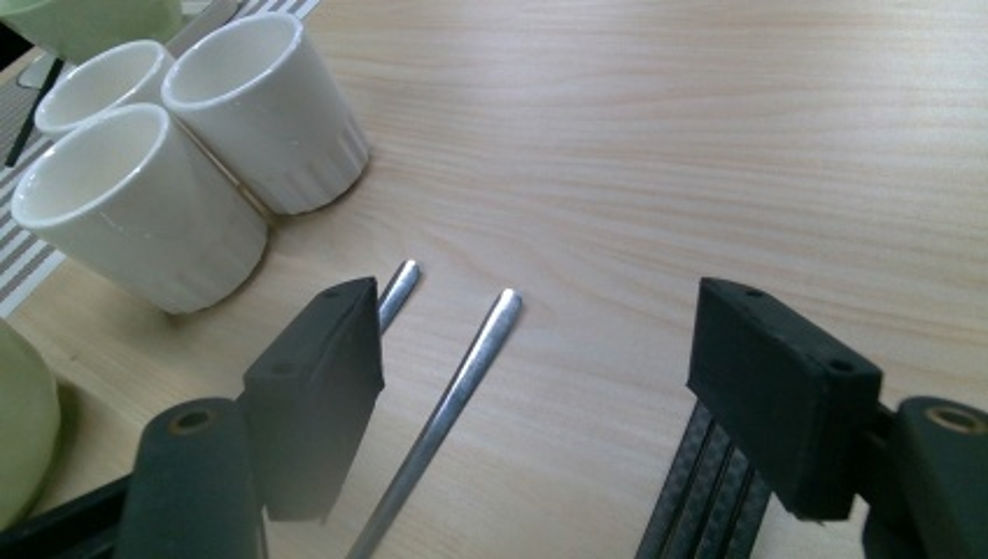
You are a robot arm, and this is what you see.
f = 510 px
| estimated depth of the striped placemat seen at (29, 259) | 28.4 cm |
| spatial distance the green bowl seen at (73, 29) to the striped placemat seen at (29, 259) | 16.8 cm |
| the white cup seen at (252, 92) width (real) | 5.6 cm |
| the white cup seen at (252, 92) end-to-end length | 8.5 cm |
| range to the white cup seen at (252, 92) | 18.6 cm |
